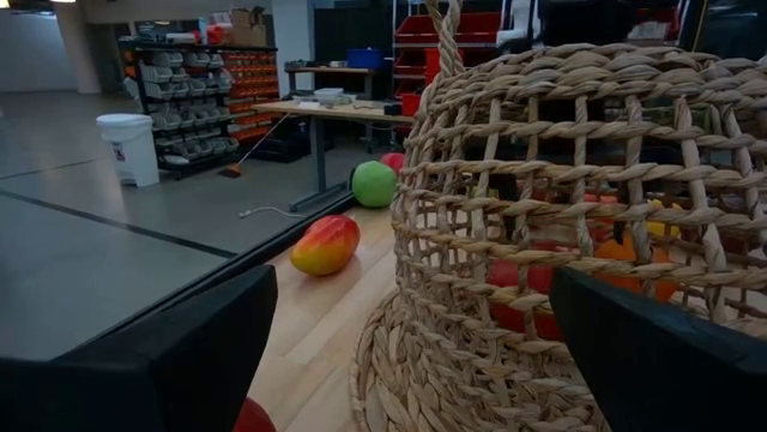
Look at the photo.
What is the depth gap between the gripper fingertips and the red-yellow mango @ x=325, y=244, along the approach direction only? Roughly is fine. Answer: 31cm
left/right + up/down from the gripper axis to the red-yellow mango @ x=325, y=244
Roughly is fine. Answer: left by 8cm, down by 12cm
